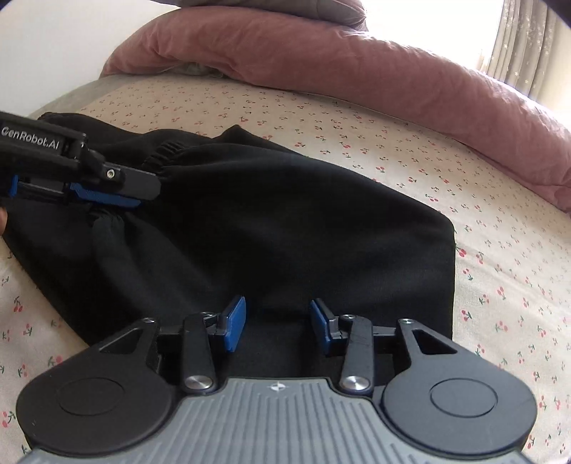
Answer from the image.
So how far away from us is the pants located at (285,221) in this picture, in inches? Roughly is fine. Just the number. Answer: 7
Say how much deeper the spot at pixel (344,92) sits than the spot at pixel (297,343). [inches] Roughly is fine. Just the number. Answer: 12
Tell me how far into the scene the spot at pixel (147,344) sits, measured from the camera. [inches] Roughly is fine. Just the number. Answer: 3
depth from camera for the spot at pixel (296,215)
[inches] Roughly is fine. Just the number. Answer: 7
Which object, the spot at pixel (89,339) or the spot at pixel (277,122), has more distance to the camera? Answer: spot at pixel (277,122)
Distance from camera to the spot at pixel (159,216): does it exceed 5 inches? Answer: yes
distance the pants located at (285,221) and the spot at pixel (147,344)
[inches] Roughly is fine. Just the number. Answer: 5
